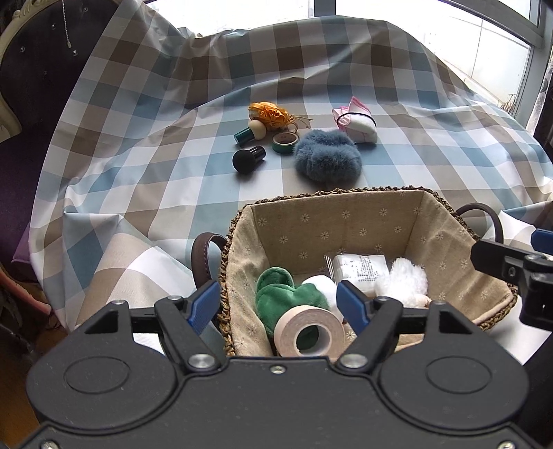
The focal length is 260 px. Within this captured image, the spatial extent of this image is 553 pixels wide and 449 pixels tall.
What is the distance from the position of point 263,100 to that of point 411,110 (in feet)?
1.18

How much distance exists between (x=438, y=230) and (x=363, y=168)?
0.17m

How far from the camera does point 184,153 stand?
0.45m

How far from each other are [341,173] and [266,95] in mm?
335

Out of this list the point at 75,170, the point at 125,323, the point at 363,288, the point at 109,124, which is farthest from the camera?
the point at 109,124

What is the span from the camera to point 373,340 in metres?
0.07

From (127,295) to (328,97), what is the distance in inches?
22.97

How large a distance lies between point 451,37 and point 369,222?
4.00 meters

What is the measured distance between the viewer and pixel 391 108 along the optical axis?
53.0 centimetres

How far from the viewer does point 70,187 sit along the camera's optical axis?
0.39 m

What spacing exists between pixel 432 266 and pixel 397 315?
0.21 meters

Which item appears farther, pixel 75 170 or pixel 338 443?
pixel 75 170

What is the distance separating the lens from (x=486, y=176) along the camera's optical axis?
0.37 metres

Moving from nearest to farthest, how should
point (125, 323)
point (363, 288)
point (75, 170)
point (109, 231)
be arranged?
point (125, 323)
point (363, 288)
point (109, 231)
point (75, 170)

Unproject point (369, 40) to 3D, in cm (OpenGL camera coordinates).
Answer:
(23.4, 47.8, -51.1)

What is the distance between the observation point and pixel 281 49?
1.760 ft

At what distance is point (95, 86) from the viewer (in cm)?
44.0

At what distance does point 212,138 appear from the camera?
473 mm

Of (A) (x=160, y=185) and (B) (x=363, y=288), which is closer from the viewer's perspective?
(B) (x=363, y=288)

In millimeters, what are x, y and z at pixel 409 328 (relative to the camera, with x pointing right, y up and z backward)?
(51, -40, -85)

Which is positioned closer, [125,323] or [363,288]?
[125,323]

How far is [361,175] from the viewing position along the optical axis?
0.38 metres

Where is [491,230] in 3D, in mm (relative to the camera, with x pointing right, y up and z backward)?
(327, -7, -298)
